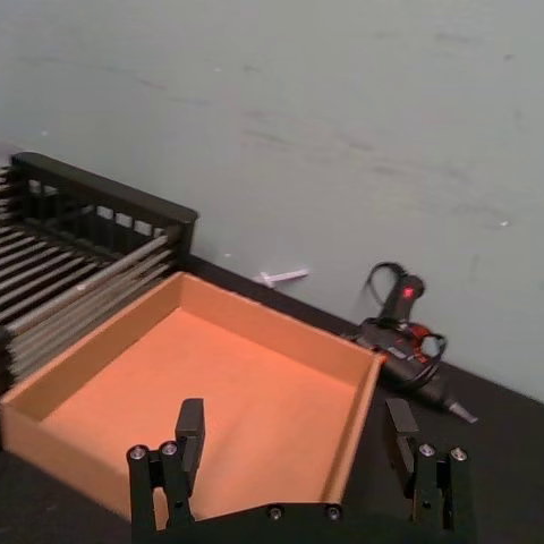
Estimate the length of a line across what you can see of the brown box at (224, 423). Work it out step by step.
True size ≈ 20.1 cm
Edges: (60, 355), (346, 474)
Apparent size = sqrt((346 - 60)^2 + (474 - 355)^2) = 310 px
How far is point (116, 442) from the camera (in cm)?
29.5
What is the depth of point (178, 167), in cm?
52.0
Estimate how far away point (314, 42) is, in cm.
41.0
